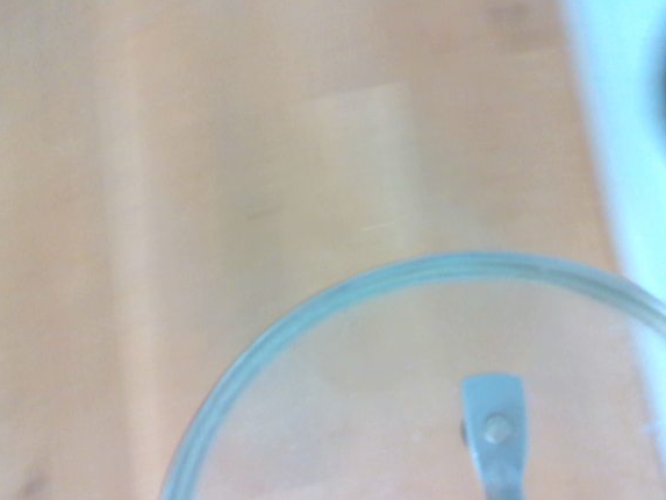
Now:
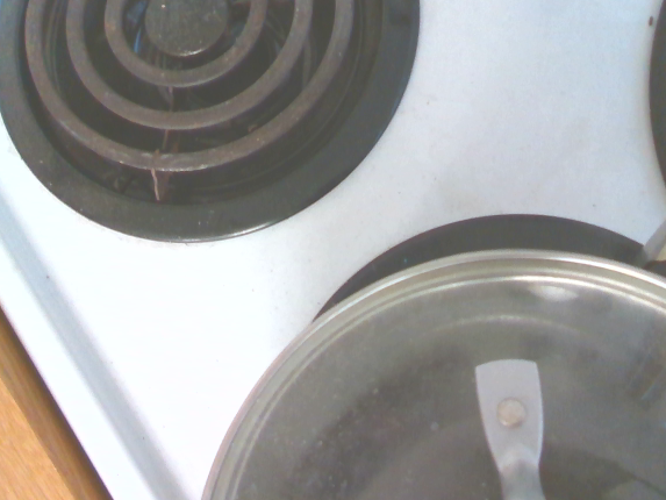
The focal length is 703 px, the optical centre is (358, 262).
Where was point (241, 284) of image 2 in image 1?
out of view
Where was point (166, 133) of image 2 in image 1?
out of view
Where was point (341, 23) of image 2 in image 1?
out of view
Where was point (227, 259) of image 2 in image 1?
out of view
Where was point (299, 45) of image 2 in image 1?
out of view
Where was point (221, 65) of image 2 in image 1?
out of view
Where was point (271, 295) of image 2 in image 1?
out of view
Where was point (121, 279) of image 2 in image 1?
out of view
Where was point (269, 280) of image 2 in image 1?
out of view
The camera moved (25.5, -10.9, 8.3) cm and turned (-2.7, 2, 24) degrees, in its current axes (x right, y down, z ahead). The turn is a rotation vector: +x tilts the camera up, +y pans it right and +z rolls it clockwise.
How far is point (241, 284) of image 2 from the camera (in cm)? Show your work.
In image 1: out of view, so can't triangulate
Estimated depth: about 28.0 cm
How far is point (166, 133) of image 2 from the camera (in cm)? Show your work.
In image 1: out of view, so can't triangulate
Estimated depth: about 28.1 cm
